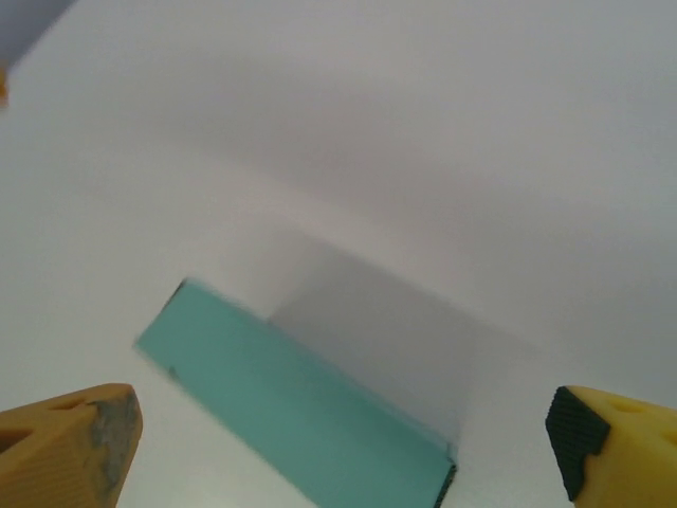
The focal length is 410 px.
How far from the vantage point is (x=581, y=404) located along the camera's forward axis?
0.270ft

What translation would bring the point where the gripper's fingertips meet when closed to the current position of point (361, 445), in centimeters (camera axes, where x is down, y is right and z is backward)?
(3.9, 0.7, -6.6)

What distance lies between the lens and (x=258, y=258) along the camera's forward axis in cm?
32.2

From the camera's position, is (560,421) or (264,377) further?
(264,377)

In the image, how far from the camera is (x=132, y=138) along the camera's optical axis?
0.413 m

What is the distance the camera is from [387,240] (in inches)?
11.88

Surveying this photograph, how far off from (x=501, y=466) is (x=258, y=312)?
7.26 inches

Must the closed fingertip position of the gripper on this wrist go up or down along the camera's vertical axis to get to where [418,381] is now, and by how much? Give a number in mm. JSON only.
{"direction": "down", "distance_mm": 45}

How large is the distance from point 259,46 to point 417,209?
25.4cm

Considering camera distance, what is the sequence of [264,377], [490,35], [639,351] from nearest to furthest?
[264,377]
[639,351]
[490,35]

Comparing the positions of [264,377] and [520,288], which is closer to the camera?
[264,377]

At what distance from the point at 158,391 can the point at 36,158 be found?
1.024ft

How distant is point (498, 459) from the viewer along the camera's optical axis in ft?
0.762

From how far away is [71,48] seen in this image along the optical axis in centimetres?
50.6

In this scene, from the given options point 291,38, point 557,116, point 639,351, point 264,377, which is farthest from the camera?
point 291,38

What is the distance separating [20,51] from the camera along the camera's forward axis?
1.791ft

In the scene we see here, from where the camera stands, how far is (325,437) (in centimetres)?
16.4

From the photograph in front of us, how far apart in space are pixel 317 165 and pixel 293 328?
0.136 metres

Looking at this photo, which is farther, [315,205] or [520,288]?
[315,205]

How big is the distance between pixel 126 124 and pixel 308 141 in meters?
0.209

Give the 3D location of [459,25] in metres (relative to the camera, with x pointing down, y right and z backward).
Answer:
(-0.203, 0.106, -0.365)

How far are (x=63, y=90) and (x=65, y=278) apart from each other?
0.251 m

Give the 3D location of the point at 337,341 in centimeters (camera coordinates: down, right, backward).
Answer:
(6.0, -0.2, -28.1)

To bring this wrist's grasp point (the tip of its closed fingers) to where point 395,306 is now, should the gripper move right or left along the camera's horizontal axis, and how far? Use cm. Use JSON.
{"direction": "right", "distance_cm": 3.6}

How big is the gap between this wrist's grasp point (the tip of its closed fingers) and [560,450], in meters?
0.048

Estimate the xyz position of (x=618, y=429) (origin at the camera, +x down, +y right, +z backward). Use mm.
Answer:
(31, 49, -72)

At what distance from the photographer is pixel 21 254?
387 mm
